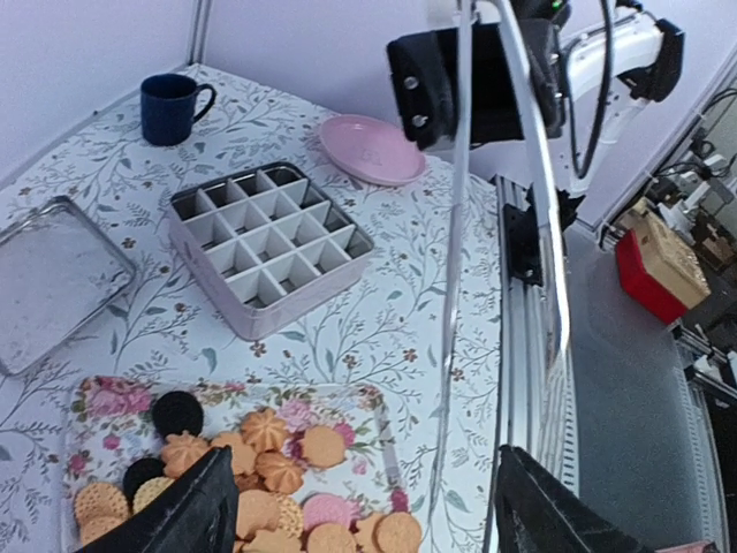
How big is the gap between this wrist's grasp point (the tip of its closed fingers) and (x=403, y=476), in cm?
28.8

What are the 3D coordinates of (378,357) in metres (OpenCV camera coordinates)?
(0.014, 0.094, 0.420)

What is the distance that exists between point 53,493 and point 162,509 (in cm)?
29.9

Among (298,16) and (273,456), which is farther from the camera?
(298,16)

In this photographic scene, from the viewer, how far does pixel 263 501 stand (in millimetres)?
255

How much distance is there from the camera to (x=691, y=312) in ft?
2.177

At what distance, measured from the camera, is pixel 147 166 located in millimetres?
481

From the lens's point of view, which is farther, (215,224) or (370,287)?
(370,287)

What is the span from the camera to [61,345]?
297 millimetres

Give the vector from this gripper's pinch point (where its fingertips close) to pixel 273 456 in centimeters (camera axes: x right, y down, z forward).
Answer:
(-7.6, 10.0, 19.9)

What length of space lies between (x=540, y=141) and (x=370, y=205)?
462 mm

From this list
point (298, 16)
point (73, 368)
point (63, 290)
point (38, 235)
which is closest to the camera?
point (73, 368)

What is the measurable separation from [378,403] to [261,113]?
54.5cm

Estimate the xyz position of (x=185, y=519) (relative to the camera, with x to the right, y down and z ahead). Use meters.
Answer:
(-0.036, 0.050, 0.063)

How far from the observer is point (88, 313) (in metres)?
0.326

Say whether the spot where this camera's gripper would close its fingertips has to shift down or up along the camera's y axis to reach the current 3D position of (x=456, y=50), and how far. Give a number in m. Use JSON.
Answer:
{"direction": "up", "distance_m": 0.167}

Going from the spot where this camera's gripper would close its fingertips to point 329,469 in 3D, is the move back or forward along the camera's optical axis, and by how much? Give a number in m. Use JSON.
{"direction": "forward", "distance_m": 0.227}

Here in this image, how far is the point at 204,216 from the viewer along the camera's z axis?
1.298 feet

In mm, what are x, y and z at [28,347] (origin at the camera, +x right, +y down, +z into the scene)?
(-324, 73, 276)

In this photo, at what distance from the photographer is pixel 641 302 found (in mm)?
706

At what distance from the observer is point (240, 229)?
45.4cm

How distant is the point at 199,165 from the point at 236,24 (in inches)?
16.47

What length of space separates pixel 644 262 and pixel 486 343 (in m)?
0.487

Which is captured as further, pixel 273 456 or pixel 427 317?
pixel 427 317

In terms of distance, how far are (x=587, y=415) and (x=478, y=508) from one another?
0.234m

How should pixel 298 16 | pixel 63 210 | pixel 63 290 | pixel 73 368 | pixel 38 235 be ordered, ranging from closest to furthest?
1. pixel 73 368
2. pixel 63 290
3. pixel 38 235
4. pixel 63 210
5. pixel 298 16

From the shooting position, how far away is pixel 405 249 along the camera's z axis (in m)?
0.550
